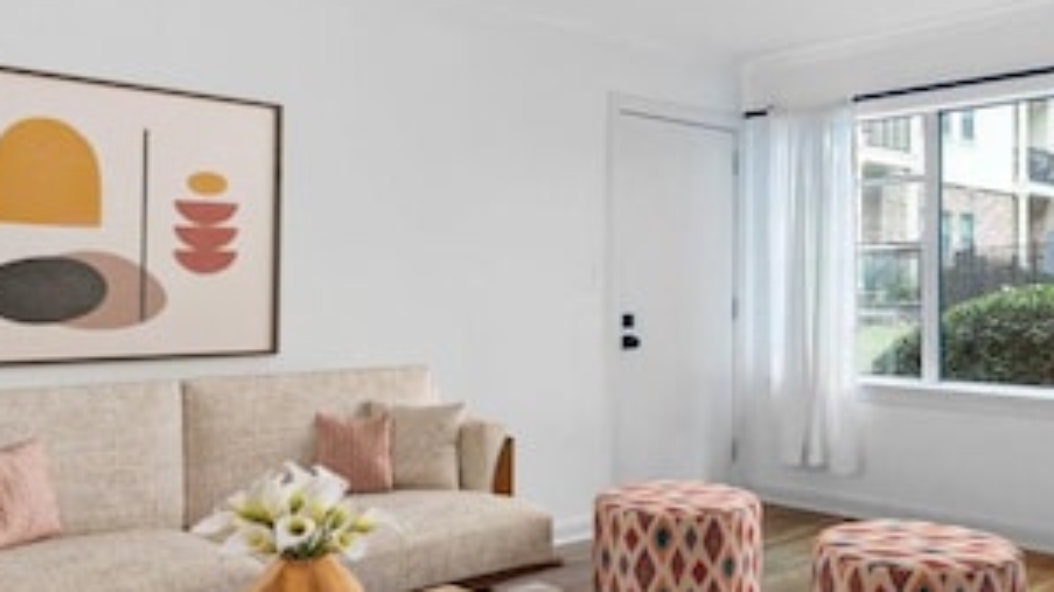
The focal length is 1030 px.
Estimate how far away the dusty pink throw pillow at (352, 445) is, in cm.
373.4
